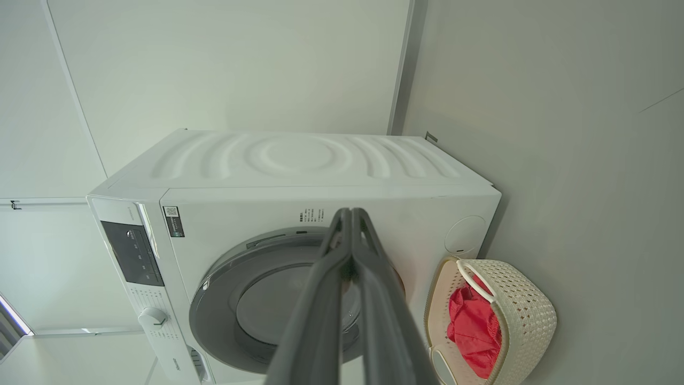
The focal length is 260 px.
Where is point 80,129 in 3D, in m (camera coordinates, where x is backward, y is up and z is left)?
(-0.722, 0.174, 0.726)

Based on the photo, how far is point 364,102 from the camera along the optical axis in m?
0.83

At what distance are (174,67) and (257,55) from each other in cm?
22.5

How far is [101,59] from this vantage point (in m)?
0.67

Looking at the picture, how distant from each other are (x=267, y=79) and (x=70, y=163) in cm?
63.9

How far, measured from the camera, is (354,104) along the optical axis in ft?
2.70

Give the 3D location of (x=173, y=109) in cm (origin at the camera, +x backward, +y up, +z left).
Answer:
(-74.8, 23.1, 47.1)

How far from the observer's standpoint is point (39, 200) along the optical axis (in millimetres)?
789

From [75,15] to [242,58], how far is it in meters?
0.41

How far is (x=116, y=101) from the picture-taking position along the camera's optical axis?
707 mm

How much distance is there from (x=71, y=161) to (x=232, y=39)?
60.2cm

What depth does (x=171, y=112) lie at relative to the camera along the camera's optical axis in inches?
29.49

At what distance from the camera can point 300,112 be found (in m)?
0.81

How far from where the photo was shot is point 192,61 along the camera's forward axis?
2.318 ft

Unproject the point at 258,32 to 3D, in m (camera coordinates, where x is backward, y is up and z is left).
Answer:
(-0.703, 0.425, 0.215)

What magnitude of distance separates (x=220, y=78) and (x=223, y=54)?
0.215 ft

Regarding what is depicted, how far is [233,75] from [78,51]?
388 mm

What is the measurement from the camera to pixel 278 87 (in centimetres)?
77.4
